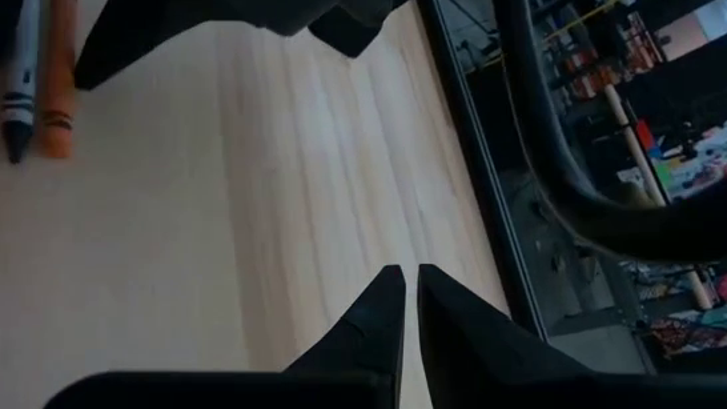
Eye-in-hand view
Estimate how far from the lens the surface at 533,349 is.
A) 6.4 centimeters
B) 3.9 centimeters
A) 6.4 centimeters

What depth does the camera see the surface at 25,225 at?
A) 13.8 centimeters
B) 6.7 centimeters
A) 13.8 centimeters

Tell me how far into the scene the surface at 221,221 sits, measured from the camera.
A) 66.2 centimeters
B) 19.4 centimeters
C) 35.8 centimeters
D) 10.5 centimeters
B) 19.4 centimeters

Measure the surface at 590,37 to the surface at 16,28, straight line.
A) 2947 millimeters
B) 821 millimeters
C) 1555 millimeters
A) 2947 millimeters

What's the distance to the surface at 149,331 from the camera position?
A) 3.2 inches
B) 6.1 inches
B) 6.1 inches

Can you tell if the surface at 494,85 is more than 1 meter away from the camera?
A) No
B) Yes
B) Yes

